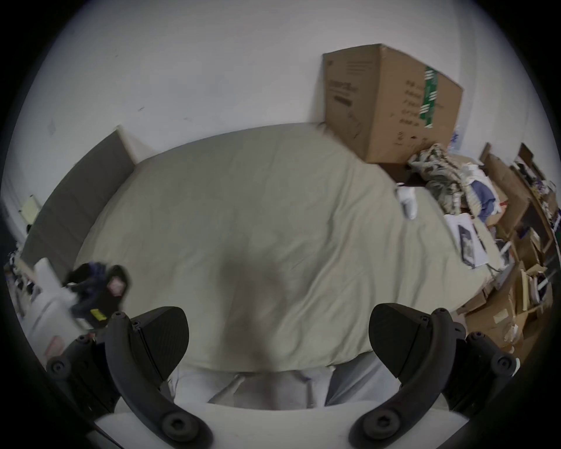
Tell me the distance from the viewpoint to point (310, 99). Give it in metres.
Its depth is about 0.866 metres.

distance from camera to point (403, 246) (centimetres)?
Depth: 35.2 centimetres.

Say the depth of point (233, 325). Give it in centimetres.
Roughly 27.2 centimetres.

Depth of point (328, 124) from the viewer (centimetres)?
89.7 centimetres, roughly.

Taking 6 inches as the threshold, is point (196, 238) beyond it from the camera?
yes

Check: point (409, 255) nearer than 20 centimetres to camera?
no

